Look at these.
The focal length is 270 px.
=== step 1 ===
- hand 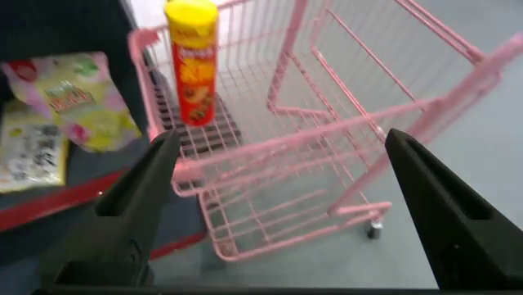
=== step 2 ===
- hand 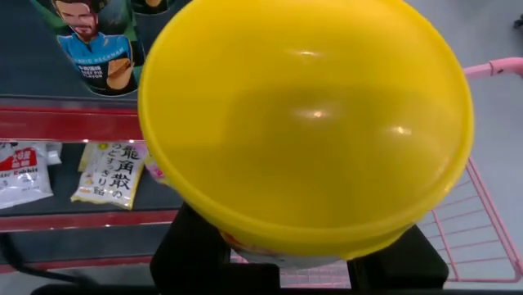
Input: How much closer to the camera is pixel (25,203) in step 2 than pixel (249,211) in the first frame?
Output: 389 mm.
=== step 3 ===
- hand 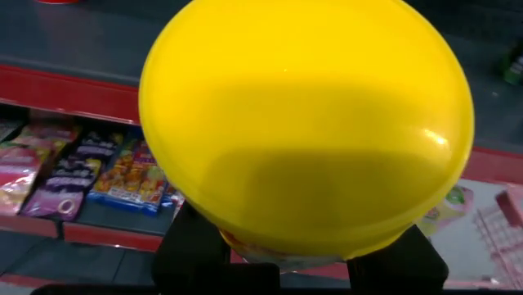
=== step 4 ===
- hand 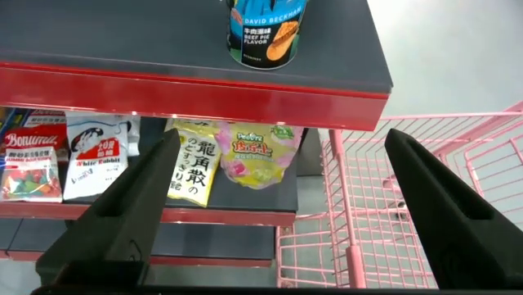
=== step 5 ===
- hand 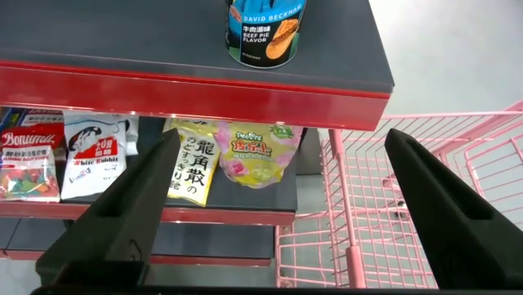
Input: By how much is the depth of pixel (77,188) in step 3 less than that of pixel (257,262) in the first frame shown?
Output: 300 mm.
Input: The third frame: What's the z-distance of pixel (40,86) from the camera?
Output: 278 mm.
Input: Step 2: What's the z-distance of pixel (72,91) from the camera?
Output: 263 mm.
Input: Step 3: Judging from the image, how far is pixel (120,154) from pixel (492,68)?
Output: 773 mm.
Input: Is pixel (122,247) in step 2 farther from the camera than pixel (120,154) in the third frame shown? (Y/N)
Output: Y.
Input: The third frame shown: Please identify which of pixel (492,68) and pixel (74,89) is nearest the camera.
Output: Pixel (74,89).
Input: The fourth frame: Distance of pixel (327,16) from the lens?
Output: 283 mm.
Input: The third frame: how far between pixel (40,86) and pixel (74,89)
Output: 36 mm.
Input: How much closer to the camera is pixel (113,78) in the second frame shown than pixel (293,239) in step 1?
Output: 698 mm.
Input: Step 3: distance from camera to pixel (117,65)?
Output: 298 mm.
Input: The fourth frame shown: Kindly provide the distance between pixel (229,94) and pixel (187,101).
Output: 39 mm.
